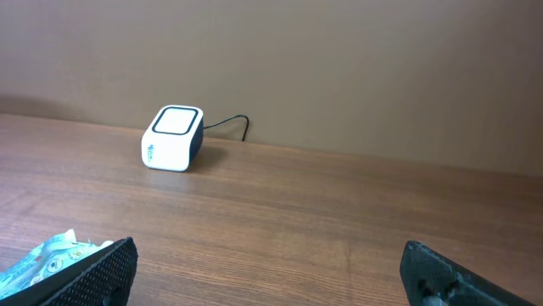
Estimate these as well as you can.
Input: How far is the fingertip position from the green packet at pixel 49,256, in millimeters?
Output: 286 mm, roughly.
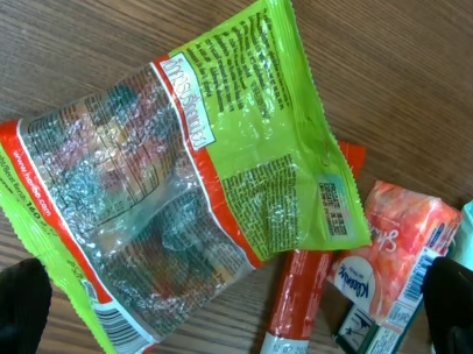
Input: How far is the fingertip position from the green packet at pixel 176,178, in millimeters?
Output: 95 mm, roughly.
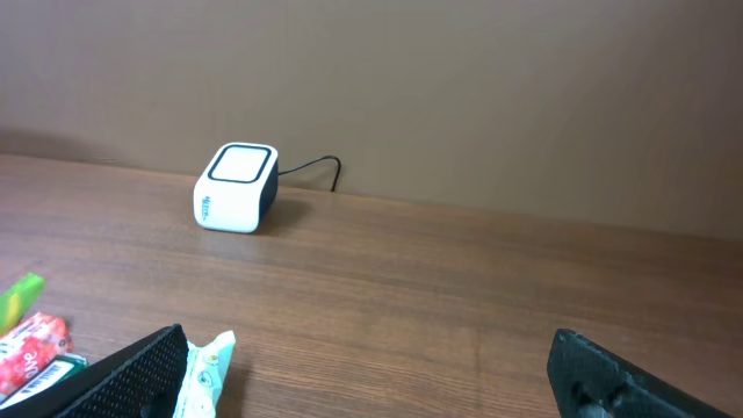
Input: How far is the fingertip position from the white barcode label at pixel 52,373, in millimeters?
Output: 276 mm, roughly.
